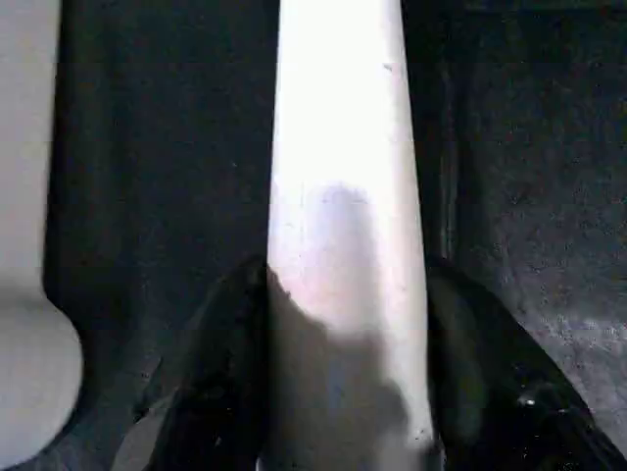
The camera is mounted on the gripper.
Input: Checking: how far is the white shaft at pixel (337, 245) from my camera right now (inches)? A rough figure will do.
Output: Looks like 3 in.
